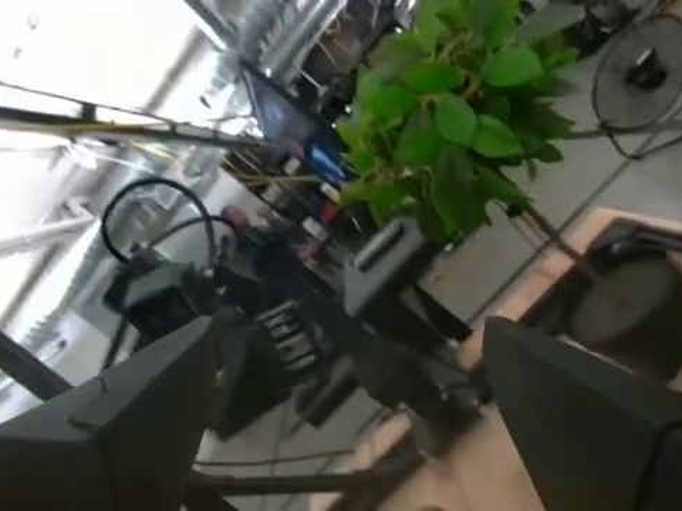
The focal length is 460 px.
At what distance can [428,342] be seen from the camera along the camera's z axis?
1006 millimetres

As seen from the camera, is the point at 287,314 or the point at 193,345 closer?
the point at 193,345

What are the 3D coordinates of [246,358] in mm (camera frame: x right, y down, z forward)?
(-63, 69, 302)

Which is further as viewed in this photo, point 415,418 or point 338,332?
point 415,418

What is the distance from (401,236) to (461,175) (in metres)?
0.821

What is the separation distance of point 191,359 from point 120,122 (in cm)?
306.5

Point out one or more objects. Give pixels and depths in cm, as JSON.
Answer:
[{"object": "plant", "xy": [456, 121], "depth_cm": 32.6}]

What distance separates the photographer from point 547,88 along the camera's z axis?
0.341m

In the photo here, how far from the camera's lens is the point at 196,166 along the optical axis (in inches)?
181.59

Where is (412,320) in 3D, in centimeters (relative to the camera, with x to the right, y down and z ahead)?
(15.4, 14.1, 100.9)

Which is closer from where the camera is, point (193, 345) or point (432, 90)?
point (193, 345)

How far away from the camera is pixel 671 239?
581 millimetres

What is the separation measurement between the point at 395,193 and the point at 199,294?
188mm

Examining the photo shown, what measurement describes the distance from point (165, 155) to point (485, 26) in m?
4.672

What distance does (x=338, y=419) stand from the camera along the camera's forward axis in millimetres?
1074

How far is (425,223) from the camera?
1.344 ft

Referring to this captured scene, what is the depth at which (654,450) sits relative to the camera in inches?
2.48

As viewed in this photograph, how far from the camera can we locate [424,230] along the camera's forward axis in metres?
0.415
